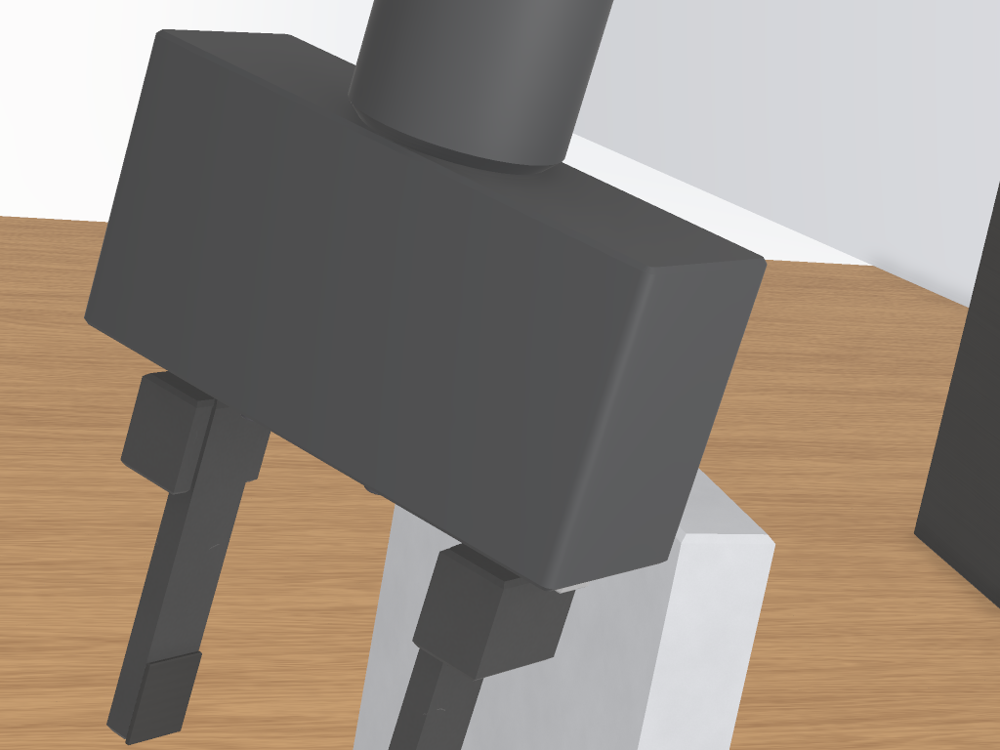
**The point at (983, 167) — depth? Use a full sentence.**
From the viewpoint of this photo, the point at (983, 167) is 502 cm away.

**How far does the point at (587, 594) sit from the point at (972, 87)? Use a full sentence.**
The point at (587, 594) lies at a distance from the point at (972, 87) of about 367 cm.

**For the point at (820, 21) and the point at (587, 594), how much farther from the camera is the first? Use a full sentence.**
Along the optical axis, the point at (820, 21) is offset behind the point at (587, 594) by 377 cm.

